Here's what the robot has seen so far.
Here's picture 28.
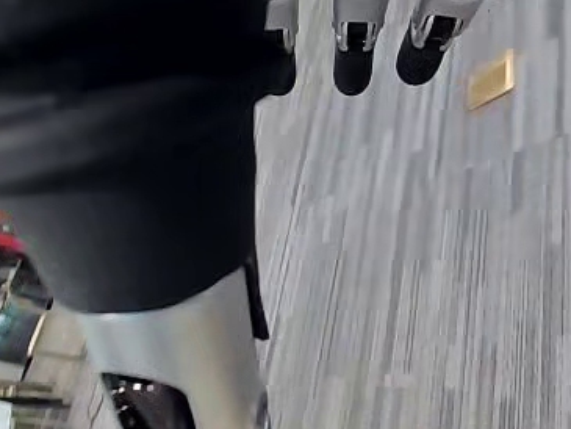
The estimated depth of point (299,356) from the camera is 131.4 cm.
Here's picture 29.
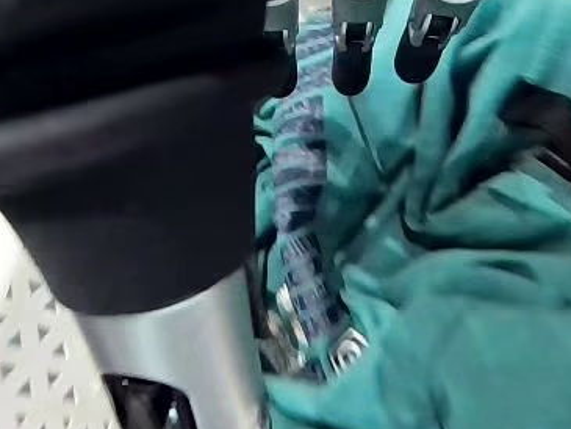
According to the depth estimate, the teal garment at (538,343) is 13.9 cm from the camera.
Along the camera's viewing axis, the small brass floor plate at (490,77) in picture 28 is 100.1 cm out.
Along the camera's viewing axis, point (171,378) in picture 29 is 6.4 cm out.
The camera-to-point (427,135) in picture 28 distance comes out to 112.9 cm.
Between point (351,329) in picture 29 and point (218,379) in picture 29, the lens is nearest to point (218,379) in picture 29.
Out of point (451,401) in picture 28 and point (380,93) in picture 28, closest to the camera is point (451,401) in picture 28.
